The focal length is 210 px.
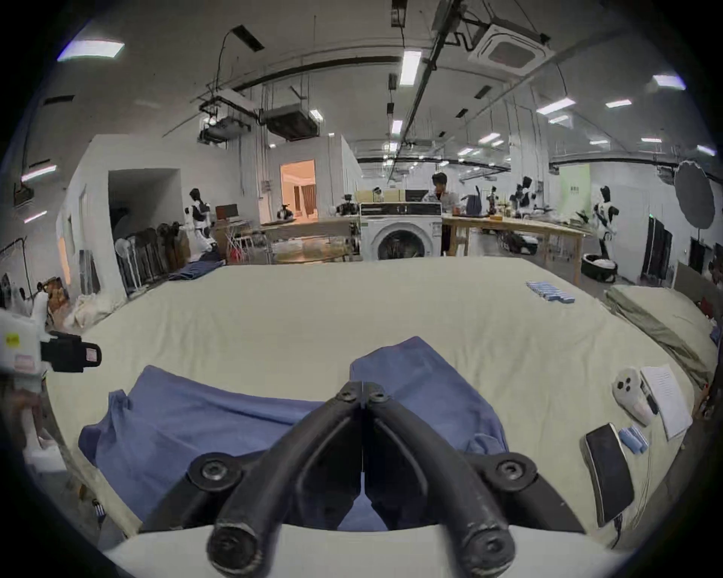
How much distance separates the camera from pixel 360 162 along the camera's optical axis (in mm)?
7855

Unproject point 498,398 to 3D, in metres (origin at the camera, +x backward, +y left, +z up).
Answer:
(-0.265, -0.216, -0.173)

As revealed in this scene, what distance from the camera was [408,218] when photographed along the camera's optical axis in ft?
4.742

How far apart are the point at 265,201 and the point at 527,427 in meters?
7.041

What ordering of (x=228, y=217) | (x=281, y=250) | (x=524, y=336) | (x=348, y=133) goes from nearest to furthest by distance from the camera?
(x=524, y=336) → (x=281, y=250) → (x=228, y=217) → (x=348, y=133)

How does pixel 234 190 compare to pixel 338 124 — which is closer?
pixel 234 190

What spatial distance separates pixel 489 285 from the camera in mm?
667

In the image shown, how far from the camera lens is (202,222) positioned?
307.8 centimetres

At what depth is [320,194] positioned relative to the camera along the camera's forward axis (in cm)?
607.3

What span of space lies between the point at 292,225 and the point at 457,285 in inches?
53.46

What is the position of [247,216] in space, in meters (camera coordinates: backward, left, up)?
(-5.556, 3.383, 2.168)

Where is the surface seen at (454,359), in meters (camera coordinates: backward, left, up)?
(-0.364, -0.175, -0.133)

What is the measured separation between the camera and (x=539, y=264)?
2.943m

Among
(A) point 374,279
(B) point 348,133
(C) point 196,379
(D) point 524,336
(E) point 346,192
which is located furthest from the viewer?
(B) point 348,133

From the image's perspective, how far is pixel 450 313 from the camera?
518 millimetres

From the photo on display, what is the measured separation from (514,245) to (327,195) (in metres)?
5.195

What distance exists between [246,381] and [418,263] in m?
0.837

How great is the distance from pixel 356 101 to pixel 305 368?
30.784 ft

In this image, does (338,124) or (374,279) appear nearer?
(374,279)

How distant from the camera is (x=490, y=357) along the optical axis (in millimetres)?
354

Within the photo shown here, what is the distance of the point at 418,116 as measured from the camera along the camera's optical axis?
6.668 metres

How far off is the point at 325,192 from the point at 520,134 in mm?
6406
